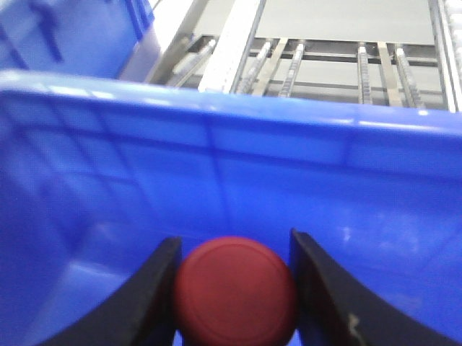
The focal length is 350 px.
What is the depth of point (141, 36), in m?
0.485
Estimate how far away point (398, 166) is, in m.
0.177
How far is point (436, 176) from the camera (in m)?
0.177
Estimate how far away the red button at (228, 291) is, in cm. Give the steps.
Physical size: about 3.5 cm
Edges: (174, 291), (296, 291)
Size in the image = 296 - 174 = 122 px
Distance from the camera = focal length * physical size / size in the image = 350 * 3.5 / 122 = 10.0 cm
